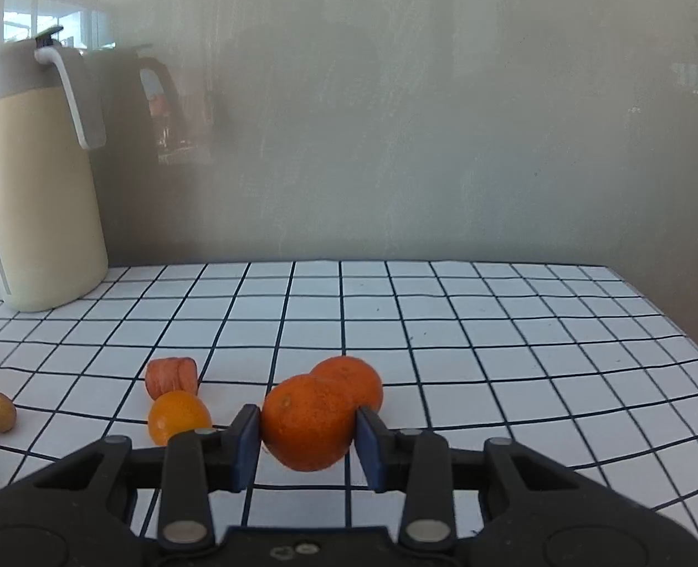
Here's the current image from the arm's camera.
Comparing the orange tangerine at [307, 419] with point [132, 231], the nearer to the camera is the orange tangerine at [307, 419].
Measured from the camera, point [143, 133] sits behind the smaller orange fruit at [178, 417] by 21.7 cm.
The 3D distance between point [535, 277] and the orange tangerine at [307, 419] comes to 36.0 cm.
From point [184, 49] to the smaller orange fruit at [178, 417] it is 38.0 cm.
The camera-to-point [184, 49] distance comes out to 36.9 cm.
